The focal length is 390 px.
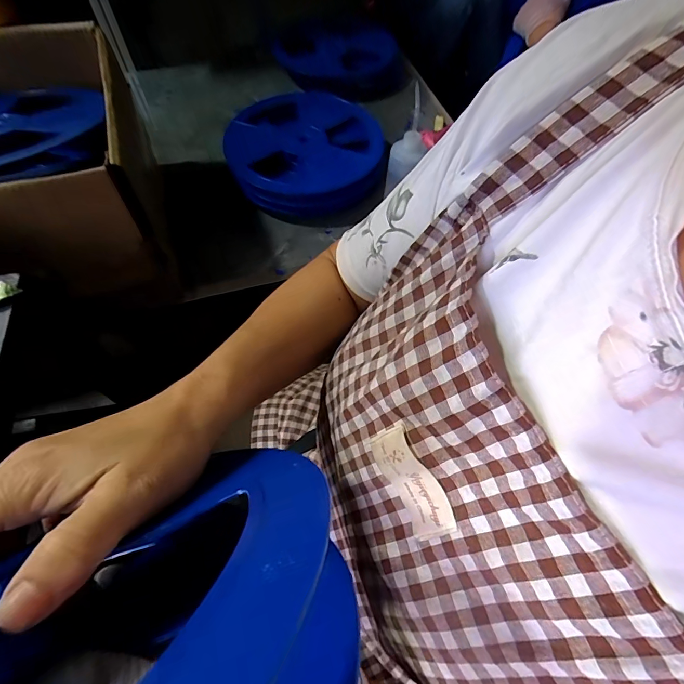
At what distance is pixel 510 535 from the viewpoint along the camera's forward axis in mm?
183

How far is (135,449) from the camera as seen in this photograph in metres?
0.175

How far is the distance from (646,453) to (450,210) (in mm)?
145

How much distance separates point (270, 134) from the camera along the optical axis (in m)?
0.817

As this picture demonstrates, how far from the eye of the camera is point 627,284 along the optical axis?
153mm

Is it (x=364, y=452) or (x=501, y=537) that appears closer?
(x=501, y=537)

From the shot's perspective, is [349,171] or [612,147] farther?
[349,171]

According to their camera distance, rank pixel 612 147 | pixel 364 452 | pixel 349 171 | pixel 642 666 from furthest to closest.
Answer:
pixel 349 171
pixel 364 452
pixel 612 147
pixel 642 666

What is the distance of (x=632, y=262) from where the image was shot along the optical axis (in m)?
0.151

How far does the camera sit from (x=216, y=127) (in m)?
1.045

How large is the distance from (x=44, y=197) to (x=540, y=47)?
20.93 inches

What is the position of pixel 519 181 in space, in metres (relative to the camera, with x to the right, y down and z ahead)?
(0.088, -0.080, 0.195)

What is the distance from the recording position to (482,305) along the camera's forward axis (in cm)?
19.7

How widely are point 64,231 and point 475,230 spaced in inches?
21.12

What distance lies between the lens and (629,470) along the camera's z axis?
0.146 meters

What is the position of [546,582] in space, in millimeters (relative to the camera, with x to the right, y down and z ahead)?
(87, 102, 167)

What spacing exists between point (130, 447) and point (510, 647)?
0.626 ft

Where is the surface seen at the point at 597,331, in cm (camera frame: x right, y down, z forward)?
(10.6, -0.4, 16.3)

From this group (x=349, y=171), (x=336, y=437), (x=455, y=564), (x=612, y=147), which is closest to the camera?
(x=612, y=147)

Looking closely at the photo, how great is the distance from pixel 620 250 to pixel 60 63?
2.894ft

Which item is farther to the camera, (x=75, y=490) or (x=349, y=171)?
(x=349, y=171)

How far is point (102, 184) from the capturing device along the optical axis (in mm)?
490
